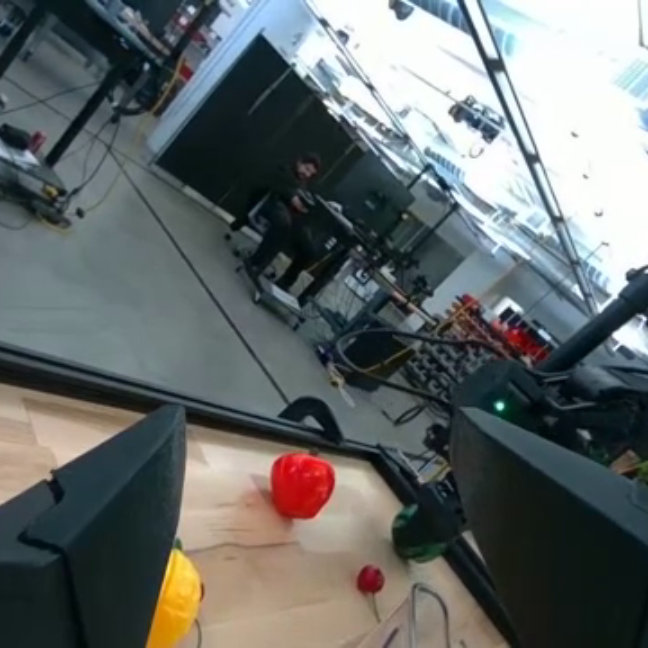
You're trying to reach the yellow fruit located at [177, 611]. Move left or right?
Left
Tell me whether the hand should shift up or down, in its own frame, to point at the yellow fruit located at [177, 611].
Down
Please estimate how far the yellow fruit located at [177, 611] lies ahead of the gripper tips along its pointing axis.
0.121 meters
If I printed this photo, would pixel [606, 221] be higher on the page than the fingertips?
Yes
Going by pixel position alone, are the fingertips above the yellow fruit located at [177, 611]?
Yes
